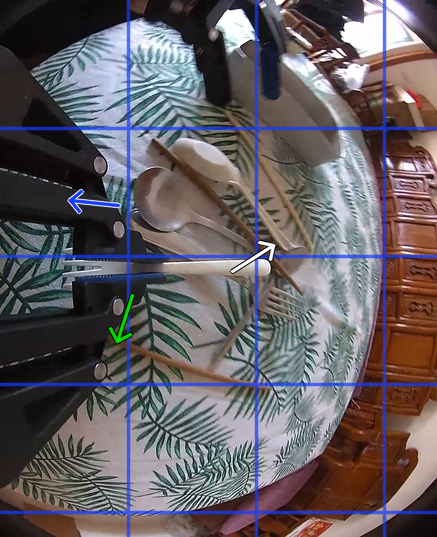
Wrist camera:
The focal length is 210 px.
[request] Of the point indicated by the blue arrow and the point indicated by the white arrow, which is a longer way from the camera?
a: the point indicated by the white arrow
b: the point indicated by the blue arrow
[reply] a
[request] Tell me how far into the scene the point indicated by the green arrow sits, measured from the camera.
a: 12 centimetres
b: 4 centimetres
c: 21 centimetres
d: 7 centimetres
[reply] a
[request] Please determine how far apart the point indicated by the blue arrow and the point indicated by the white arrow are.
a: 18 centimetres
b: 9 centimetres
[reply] a
